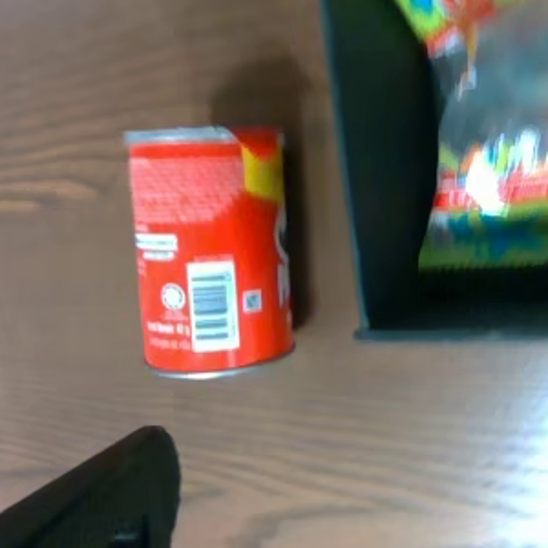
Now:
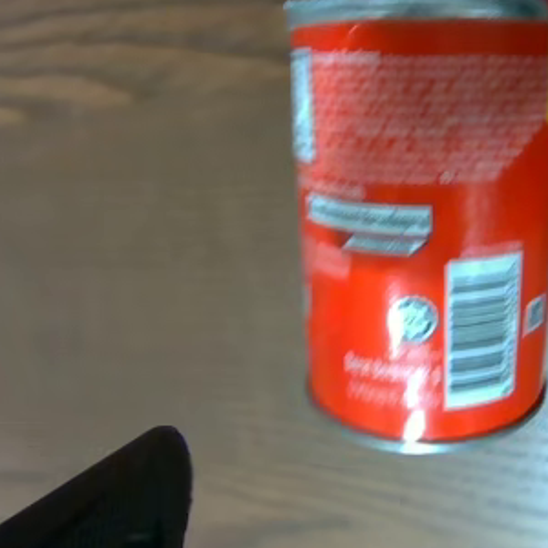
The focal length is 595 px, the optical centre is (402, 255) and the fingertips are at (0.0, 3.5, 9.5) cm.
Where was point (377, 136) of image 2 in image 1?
[149, 198]
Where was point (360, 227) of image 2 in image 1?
[146, 246]
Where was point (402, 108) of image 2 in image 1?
[158, 183]
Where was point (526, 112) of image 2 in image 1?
[226, 185]
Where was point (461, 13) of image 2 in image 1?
[184, 138]
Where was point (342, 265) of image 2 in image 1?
[143, 269]
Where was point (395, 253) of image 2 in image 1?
[161, 260]
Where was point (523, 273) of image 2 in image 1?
[236, 273]
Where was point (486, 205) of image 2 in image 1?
[205, 233]
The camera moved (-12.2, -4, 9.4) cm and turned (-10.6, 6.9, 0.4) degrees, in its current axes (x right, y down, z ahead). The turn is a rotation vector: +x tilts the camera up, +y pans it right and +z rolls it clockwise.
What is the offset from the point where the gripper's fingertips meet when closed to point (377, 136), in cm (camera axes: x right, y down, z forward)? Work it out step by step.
Same point in image 1: (149, 198)
Lens distortion: small
With the camera's turn undone = (149, 198) rotated by (10.6, -6.9, -0.4) degrees = (47, 78)
Shift in x = 47 − 377 = -330 px
Pixels from centre = 47 − 402 = -355 px
Depth = (focal length × move right − pixels from centre × move ahead) ÷ shift = (595 × (-12.2) − (-355) × 9.4) ÷ (-330) = (-7259 − (-3337)) ÷ (-330) = -3922 ÷ (-330) = 11.9 cm
Right of the camera = (x − centre x) × depth ÷ focal length = (377 − 402) × 11.9 ÷ 595 = -0.5 cm
Down from the camera = (y − centre y) × depth ÷ focal length = (136 − 255) × 11.9 ÷ 595 = -2.4 cm
From the fingertips = (right, down, depth) − fingertips = (-0.5, -2.4, 11.9) − (0.0, 3.5, 9.5) = (-0.5, -5.9, 2.4) cm
Between the fingers? no
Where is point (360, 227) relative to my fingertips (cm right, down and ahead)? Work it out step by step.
Same point in image 1: (146, 246)
Lens distortion: small
With the camera's turn undone = (146, 246) rotated by (10.6, -6.9, -0.4) degrees = (49, 132)
Shift in x = 49 − 360 = -311 px
Pixels from centre = 49 − 402 = -353 px
Depth = (focal length × move right − pixels from centre × move ahead) ÷ shift = (595 × (-12.2) − (-353) × 9.4) ÷ (-311) = (-7259 − (-3318.2)) ÷ (-311) = -3940.8 ÷ (-311) = 12.7 cm
Right of the camera = (x − centre x) × depth ÷ focal length = (360 − 402) × 12.7 ÷ 595 = -0.9 cm
Down from the camera = (y − centre y) × depth ÷ focal length = (227 − 255) × 12.7 ÷ 595 = -0.6 cm
From the fingertips = (right, down, depth) − fingertips = (-0.9, -0.6, 12.7) − (0.0, 3.5, 9.5) = (-0.9, -4.1, 3.2) cm
Between the fingers? no
